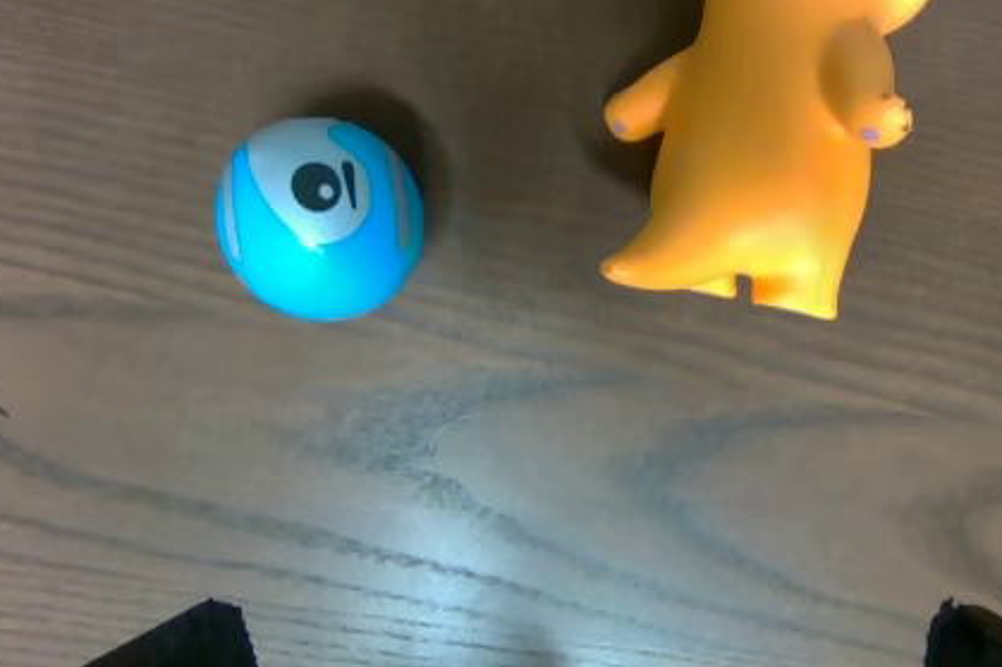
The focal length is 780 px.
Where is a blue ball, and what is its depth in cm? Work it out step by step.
Position in the image: (319, 202)
Edge pixels: (216, 219), (422, 219)
Span in pixels = 422 - 216 = 206 px
Actual span: about 5.5 cm
Distance = focal length * actual span / span in pixels = 780 * 5.5 / 206 = 20.8 cm
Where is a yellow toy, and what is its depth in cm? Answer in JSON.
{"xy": [776, 106], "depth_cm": 20.5}
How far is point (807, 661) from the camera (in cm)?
28.6
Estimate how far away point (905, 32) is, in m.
0.265
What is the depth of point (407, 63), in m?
0.258
